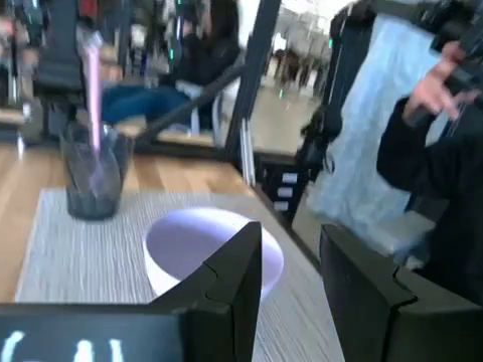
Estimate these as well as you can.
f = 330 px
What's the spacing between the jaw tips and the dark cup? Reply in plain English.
The distance from the fingertips to the dark cup is 0.410 m.
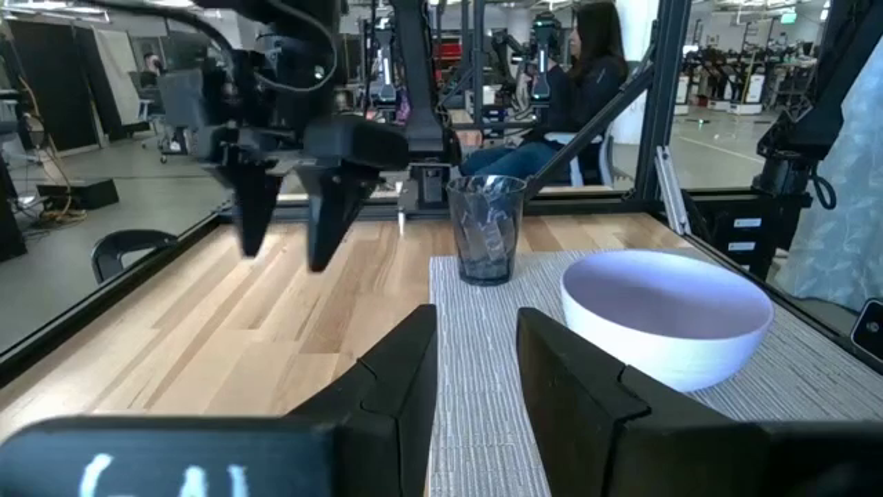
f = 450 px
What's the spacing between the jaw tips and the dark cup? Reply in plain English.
The distance from the fingertips to the dark cup is 0.404 m.
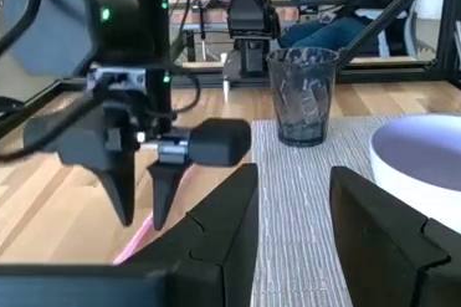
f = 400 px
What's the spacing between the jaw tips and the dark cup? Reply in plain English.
The distance from the fingertips to the dark cup is 0.403 m.
